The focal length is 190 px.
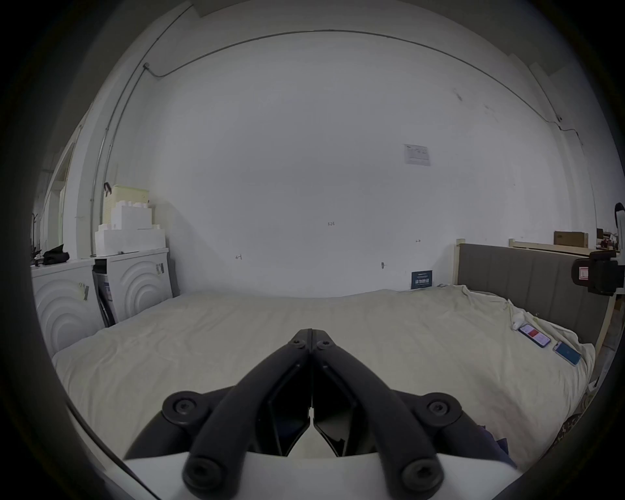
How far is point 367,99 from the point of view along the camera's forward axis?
1073 mm

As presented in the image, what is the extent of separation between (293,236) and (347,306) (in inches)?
21.77

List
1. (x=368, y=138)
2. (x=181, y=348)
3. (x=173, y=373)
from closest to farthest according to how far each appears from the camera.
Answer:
(x=173, y=373)
(x=181, y=348)
(x=368, y=138)

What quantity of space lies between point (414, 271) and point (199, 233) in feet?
5.254

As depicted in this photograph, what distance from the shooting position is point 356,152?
1.123 meters

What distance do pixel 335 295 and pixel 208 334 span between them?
822 millimetres

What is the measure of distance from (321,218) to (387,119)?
0.931 metres

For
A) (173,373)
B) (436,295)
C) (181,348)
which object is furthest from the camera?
(436,295)

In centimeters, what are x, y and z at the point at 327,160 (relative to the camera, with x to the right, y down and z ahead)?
(9.4, -60.3, 113.7)

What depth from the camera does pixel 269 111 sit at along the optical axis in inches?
43.85

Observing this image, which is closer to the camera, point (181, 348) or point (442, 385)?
point (442, 385)

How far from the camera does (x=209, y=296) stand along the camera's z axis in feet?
3.682

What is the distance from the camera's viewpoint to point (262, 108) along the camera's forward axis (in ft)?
3.650

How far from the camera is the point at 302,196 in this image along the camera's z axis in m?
1.167

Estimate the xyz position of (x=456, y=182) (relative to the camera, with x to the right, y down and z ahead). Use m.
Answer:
(1.121, -0.537, 1.097)

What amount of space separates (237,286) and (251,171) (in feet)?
2.680

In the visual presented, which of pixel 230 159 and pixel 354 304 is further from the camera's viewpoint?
pixel 230 159

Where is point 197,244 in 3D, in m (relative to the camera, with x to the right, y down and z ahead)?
(-0.886, -0.048, 1.231)

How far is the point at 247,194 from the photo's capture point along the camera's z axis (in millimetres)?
1181

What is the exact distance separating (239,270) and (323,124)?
119.7cm

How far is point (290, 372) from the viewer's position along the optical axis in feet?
0.228

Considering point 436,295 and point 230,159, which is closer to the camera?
point 436,295

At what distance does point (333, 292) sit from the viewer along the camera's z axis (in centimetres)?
120.4
